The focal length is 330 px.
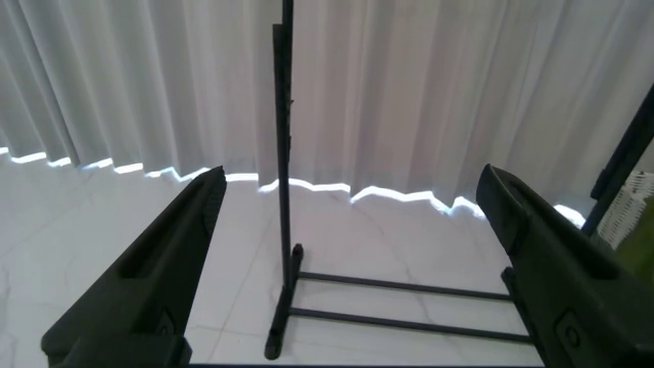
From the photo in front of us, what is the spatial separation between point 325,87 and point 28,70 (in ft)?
4.03

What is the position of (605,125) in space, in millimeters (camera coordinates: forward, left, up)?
(1274, -1067, 237)

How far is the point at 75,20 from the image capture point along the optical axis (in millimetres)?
1236

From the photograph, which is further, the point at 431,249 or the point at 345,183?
the point at 345,183

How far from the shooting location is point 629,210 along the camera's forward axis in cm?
70.6

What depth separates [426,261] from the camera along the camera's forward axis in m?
1.18

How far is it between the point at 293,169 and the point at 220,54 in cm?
56.2

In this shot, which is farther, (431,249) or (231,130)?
(231,130)

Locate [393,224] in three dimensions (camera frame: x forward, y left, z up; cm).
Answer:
(134.0, -26.6, -15.3)

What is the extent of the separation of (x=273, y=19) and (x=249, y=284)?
931mm

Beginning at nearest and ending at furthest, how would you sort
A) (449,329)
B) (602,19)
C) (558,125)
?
(449,329) → (602,19) → (558,125)

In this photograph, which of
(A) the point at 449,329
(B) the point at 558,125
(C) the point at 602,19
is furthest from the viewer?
(B) the point at 558,125

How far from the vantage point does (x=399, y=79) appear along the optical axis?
1.27 meters

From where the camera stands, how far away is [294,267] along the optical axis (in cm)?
107.1

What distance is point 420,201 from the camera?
148.3 centimetres

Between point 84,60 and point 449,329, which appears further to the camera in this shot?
point 84,60

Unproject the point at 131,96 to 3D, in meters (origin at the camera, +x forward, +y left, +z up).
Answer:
(1.356, 0.816, 0.373)

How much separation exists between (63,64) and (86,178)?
0.48 m

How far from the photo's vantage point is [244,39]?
124.1 centimetres

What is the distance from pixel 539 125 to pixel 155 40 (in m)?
1.51

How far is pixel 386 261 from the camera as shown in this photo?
1166 millimetres

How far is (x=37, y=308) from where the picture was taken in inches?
36.06

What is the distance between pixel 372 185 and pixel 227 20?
2.927 ft
